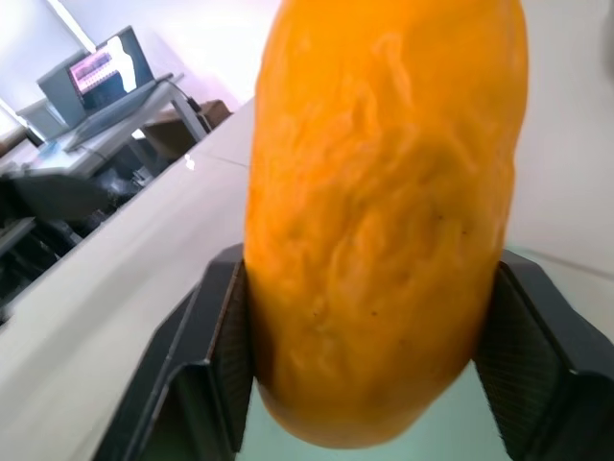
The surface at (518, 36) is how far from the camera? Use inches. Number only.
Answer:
2.5
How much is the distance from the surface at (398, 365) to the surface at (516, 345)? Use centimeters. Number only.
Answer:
2.1
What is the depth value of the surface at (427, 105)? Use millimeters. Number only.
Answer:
57
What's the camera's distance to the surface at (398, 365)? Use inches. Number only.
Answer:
2.5
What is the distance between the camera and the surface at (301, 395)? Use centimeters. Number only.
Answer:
6.9
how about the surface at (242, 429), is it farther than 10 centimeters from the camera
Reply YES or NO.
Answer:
NO.
